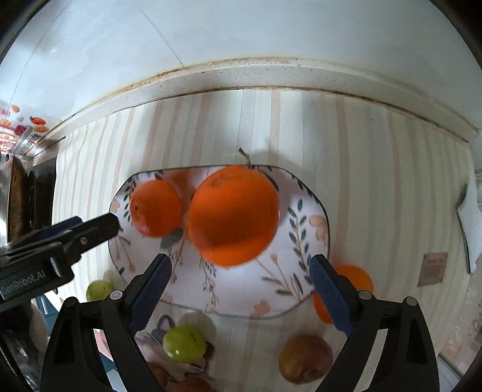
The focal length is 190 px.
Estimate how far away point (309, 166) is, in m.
0.200
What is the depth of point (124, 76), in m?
0.192
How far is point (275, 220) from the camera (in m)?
0.148
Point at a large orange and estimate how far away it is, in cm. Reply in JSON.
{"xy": [233, 218], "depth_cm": 13.3}
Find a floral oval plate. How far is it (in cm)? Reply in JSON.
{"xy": [267, 286], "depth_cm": 19.1}
